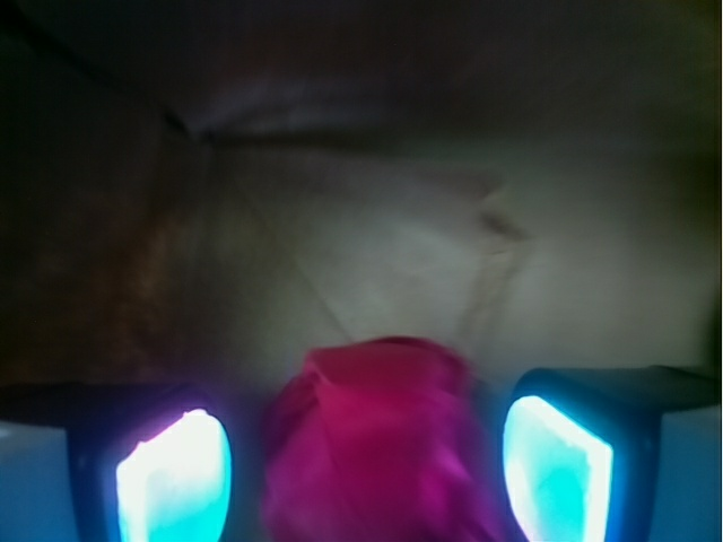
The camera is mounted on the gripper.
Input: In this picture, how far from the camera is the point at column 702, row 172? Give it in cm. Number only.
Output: 10.1
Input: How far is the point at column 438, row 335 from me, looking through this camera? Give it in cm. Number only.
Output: 11.2
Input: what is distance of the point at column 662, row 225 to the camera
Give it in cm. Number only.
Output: 10.5
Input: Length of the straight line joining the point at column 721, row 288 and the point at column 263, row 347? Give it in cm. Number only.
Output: 14.3
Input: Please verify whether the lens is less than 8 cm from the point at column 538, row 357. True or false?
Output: False
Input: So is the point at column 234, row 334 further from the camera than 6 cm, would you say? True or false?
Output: True
